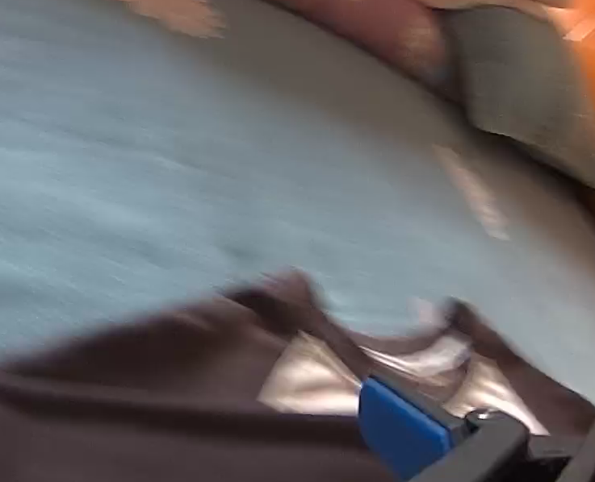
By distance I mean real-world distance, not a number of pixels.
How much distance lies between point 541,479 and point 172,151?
0.28m

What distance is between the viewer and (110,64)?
1.165 feet

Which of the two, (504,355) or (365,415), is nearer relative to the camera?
(365,415)

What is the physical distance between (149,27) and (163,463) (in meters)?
0.34

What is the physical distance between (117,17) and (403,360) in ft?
1.01

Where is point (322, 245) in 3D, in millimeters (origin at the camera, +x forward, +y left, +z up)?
(369, -15, -3)

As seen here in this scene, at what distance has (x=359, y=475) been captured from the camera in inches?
9.87

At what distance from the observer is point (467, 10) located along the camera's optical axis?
0.86m

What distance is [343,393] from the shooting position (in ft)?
0.92

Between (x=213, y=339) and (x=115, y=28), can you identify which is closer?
(x=213, y=339)

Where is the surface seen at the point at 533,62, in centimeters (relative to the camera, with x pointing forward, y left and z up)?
(83.2, -36.6, 26.1)

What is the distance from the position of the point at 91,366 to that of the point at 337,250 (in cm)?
20.7

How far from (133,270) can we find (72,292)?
35mm

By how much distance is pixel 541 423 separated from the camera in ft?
1.31

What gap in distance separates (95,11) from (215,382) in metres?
0.29

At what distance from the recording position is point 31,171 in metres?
0.25

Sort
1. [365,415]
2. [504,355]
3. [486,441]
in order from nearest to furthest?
1. [486,441]
2. [365,415]
3. [504,355]

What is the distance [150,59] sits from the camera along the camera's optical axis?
1.288ft

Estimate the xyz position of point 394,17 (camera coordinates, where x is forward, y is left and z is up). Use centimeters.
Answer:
(77.9, -14.2, 30.2)

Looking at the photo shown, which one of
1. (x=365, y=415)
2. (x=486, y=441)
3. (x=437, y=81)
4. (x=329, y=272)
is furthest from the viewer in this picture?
(x=437, y=81)

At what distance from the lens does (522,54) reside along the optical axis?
83.0 centimetres

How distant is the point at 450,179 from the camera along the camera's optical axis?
0.63 meters

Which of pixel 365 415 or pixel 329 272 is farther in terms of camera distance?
pixel 329 272
